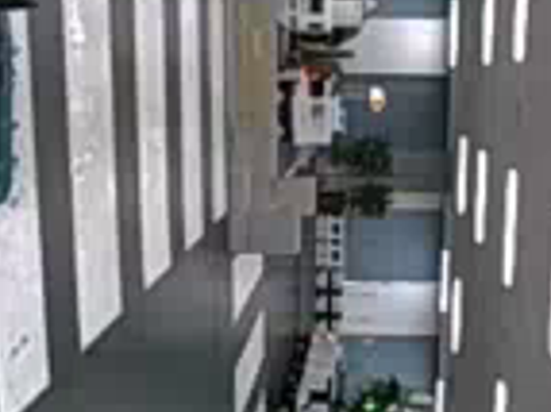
point 418,360 z distance from camera ... 1329 cm.
viewer distance to point 406,148 ... 1298 cm.
distance camera to point 472,386 ... 1057 cm.
